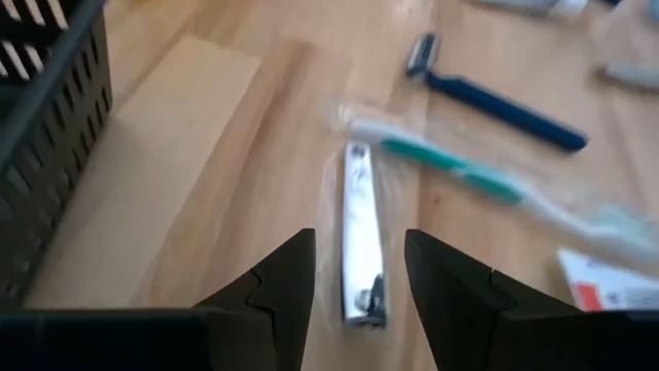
**Question:** Of the slim silvery packet at pixel <360, 232> and the wrapped toothbrush at pixel <484, 186>, which is a longer way from the camera?
Options: the wrapped toothbrush | the slim silvery packet
**Answer:** the wrapped toothbrush

**Question:** I want the one farther from the camera, the blue razor at pixel <499, 98> or the black basket at pixel <46, 124>.
Options: the blue razor | the black basket
**Answer:** the blue razor

**Question:** How wide is the slim silvery packet at pixel <360, 232>, so I know how far to open the claw?
**Answer:** 1.6 centimetres

